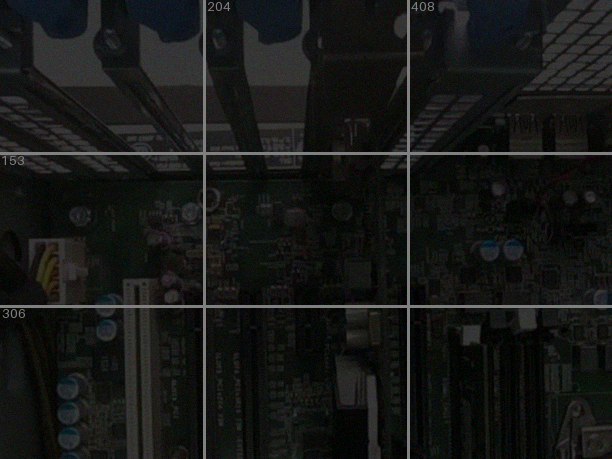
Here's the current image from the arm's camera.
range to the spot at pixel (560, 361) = 217 millimeters
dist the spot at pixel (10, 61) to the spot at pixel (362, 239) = 139 millimeters
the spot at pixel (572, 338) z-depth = 219 millimeters
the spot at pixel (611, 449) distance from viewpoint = 212 millimeters
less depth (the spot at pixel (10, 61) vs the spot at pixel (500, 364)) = the spot at pixel (10, 61)
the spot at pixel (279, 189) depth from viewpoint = 223 millimeters
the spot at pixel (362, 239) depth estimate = 222 millimeters
